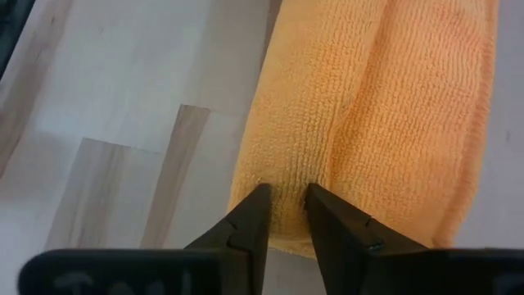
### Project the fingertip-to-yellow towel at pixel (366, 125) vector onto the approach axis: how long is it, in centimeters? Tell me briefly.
Still 1.6 cm.

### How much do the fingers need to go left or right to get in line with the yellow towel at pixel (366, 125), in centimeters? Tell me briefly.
Probably 3.5 cm right.

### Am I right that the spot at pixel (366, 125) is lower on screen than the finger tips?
No.

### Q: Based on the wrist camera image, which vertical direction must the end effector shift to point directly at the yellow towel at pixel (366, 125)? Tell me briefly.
Up, as the camera sees it.

